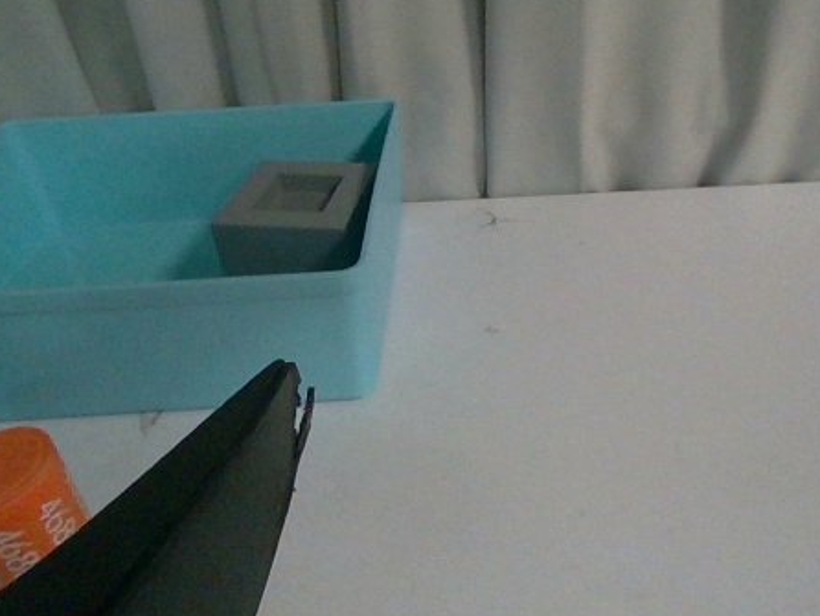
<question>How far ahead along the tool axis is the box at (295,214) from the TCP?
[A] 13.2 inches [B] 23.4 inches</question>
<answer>[A]</answer>
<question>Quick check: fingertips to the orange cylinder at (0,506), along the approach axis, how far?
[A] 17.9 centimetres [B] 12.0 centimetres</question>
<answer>[B]</answer>
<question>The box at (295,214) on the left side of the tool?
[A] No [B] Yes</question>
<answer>[B]</answer>
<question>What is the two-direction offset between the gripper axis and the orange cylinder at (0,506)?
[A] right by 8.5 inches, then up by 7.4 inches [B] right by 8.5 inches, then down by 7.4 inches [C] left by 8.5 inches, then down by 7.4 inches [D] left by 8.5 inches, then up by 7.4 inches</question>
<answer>[C]</answer>
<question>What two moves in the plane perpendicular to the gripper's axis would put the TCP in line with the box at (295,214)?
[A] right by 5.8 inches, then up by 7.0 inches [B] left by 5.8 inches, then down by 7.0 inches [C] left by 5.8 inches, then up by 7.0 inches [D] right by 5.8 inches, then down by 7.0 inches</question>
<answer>[B]</answer>
